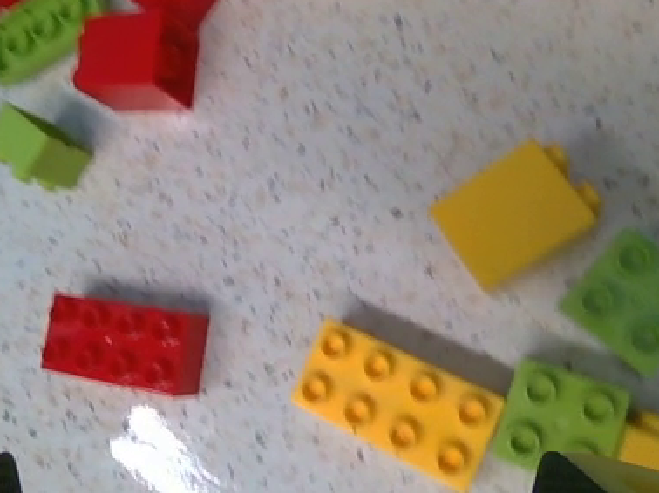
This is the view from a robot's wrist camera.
Judging from the image, the yellow brick at <400, 403> is about 6.1 cm long.
A gripper closing on the yellow brick at <400, 403> needs an opening of about 3.1 cm.
The green square at <640, 298> has a depth from the camera of 19.6 cm.
The camera is separated from the yellow brick at <400, 403> by 21.8 cm.
